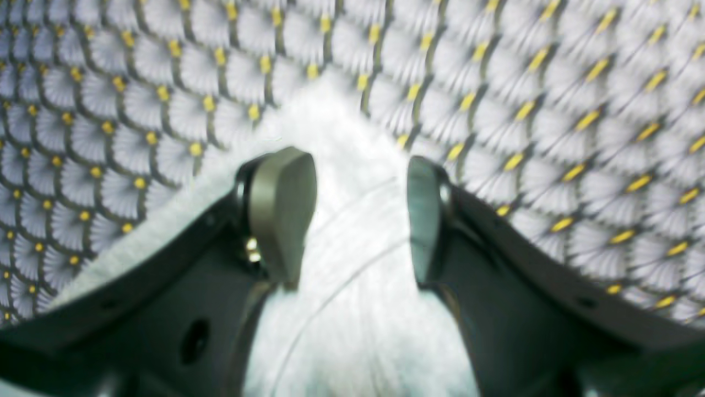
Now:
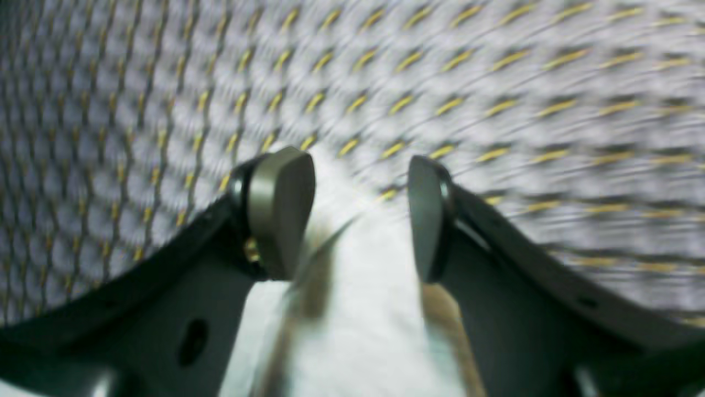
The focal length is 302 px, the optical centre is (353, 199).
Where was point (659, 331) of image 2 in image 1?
on the gripper
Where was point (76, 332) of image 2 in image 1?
on the gripper
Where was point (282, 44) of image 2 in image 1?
out of view
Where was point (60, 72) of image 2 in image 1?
out of view
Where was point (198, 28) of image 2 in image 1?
out of view
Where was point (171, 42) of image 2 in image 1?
out of view
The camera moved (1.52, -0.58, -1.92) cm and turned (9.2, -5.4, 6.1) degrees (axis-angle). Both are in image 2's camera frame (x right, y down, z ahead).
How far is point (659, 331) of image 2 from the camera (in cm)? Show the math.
Same point in image 1: it moves with the camera, so can't triangulate
Estimated depth ≈ 4.6 cm
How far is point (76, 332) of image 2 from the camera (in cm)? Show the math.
Same point in image 1: it moves with the camera, so can't triangulate
Estimated depth ≈ 4.7 cm
